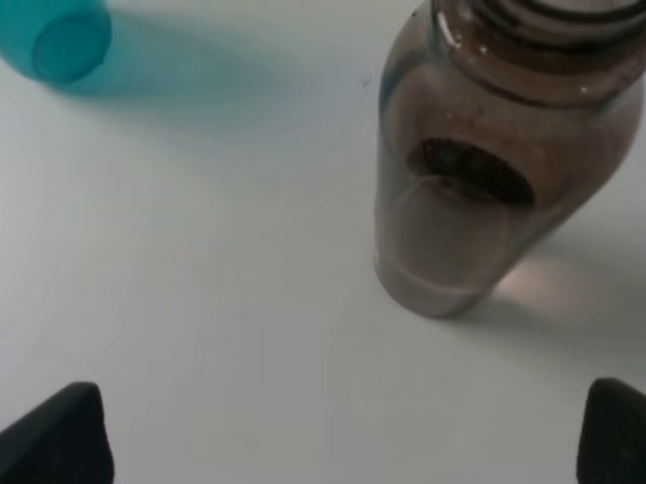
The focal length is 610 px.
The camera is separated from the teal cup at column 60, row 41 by 12.4 in.
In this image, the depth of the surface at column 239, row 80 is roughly 13.5 in.
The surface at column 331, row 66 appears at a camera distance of 13.5 in.
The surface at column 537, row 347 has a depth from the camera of 11.8 in.
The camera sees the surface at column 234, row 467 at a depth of 11.3 in.
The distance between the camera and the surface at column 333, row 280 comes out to 12.3 in.
